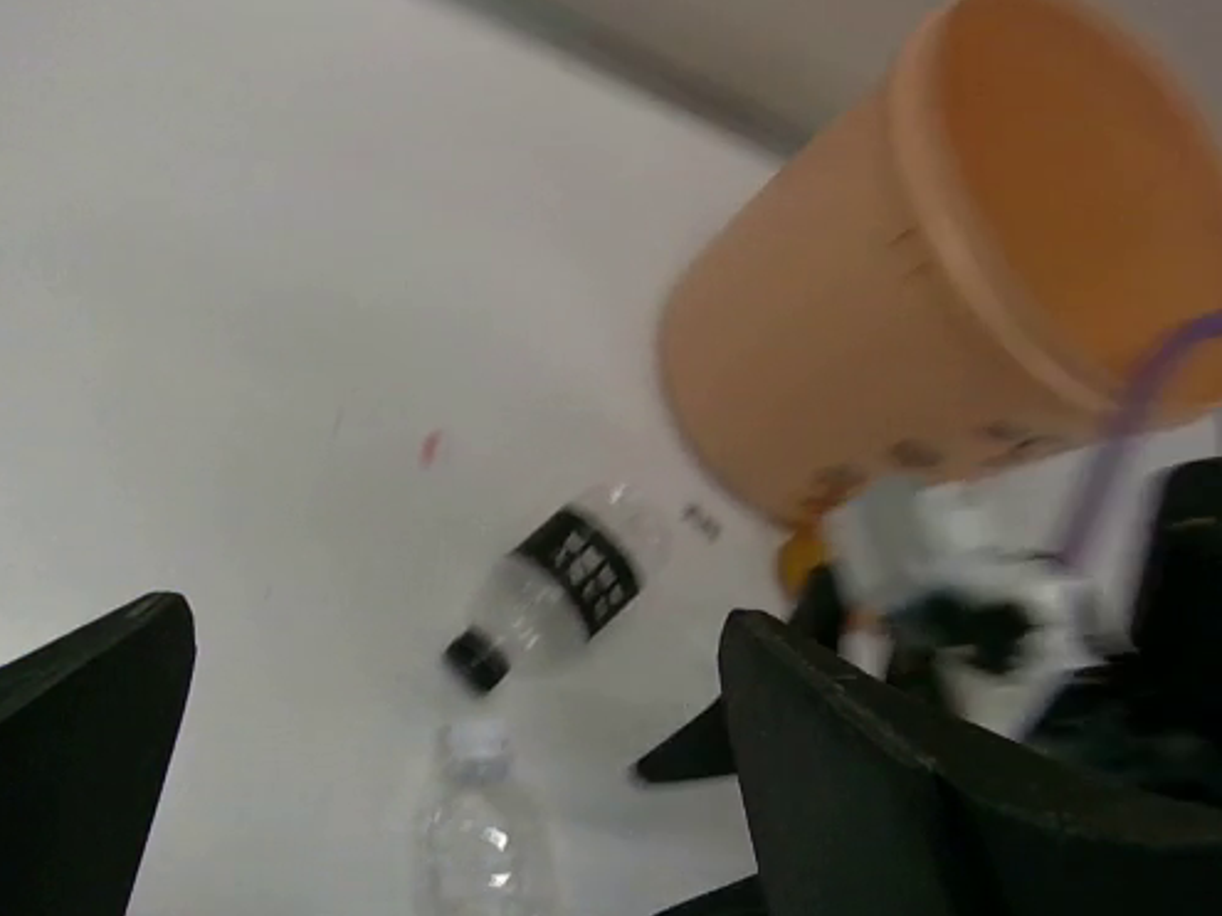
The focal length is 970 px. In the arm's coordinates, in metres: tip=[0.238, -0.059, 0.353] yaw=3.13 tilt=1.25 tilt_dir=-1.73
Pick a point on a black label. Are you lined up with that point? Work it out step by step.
Black label: pixel (571, 549)
Where the gripper would land if it went straight down: (174, 775)
Gap right in the picture ~ 0.176 m
Gap up in the picture ~ 0.117 m
Picture right, in the arm's axes = (cos(yaw), sin(yaw)) = (cos(3.13), sin(3.13)) = (-1.000, 0.012)
Picture up, in the arm's axes = (-sin(yaw), cos(yaw)) = (-0.012, -1.000)
Move = gap right * picture right + gap up * picture up = 0.176 * (-1.000, 0.012) + 0.117 * (-0.012, -1.000) = (-0.177, -0.115) m
Goal = tip + move = (0.238, -0.059) + (-0.177, -0.115) = (0.061, -0.174) m
Length of the move = sqrt((-0.177)**2 + (-0.115)**2) = 0.211 m
Lined up (within 0.02 m)? 0.211 >= 0.02, so no
